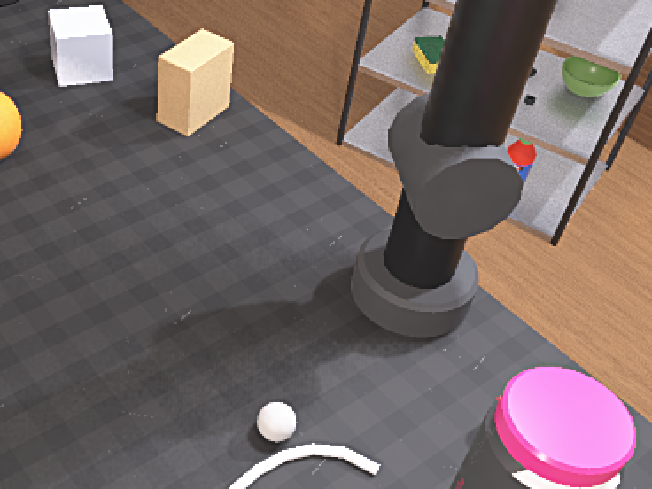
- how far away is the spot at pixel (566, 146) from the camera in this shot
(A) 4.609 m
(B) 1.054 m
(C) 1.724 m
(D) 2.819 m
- (C)
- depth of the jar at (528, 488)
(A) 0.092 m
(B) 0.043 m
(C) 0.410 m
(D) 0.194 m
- (C)
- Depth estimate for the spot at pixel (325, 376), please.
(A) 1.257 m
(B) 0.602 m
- (B)
